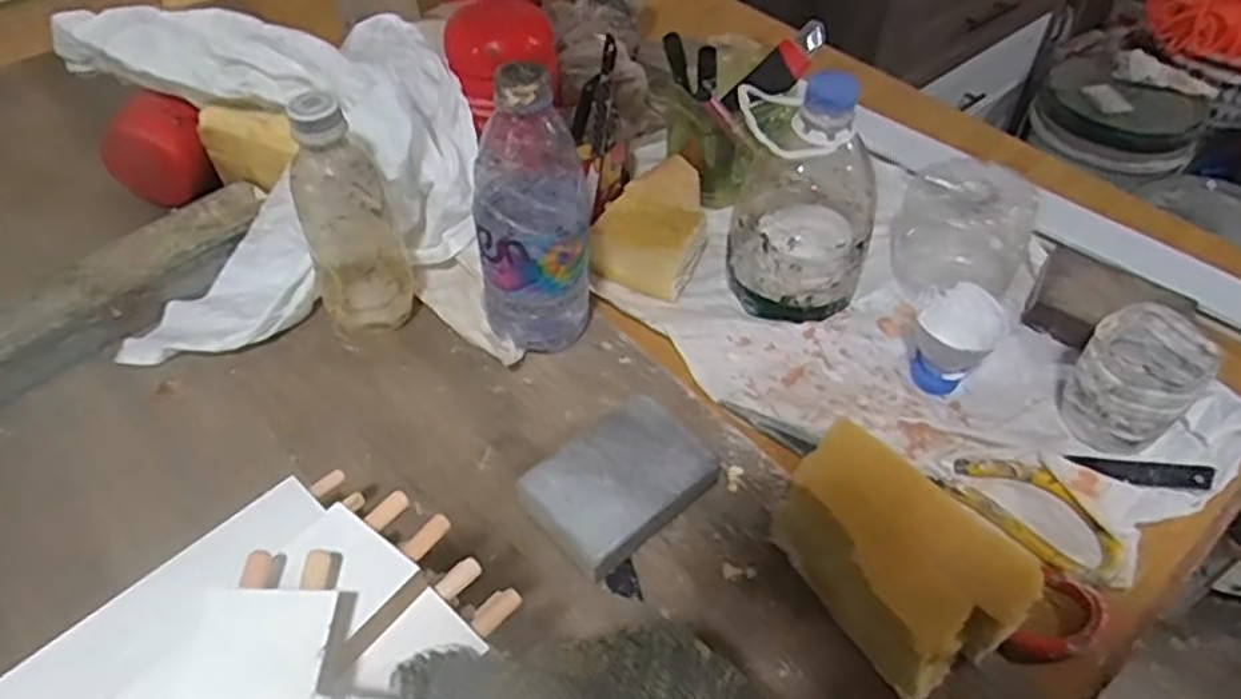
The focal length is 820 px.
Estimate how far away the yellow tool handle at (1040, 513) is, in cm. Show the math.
Edges: (957, 459), (1118, 574)
Physical size: about 11.9 cm
Apparent size = sqrt((1118 - 957)^2 + (574 - 459)^2) = 198 px
Depth = focal length * physical size / apparent size = 820 * 11.9 / 198 = 49.3 cm
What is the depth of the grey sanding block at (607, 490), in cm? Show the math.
Edges: (550, 538), (683, 424)
Physical size: about 10.2 cm
Apparent size = sqrt((683 - 550)^2 + (538 - 424)^2) = 175 px
Depth = focal length * physical size / apparent size = 820 * 10.2 / 175 = 47.8 cm
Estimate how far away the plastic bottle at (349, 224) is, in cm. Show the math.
Edges: (309, 90), (380, 329)
Physical size: about 16.1 cm
Apparent size = sqrt((380 - 309)^2 + (329 - 90)^2) = 249 px
Depth = focal length * physical size / apparent size = 820 * 16.1 / 249 = 53.0 cm
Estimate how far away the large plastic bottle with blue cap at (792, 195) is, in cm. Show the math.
Edges: (817, 71), (797, 322)
Physical size: about 17.2 cm
Apparent size = sqrt((817 - 797)^2 + (322 - 71)^2) = 252 px
Depth = focal length * physical size / apparent size = 820 * 17.2 / 252 = 56.0 cm
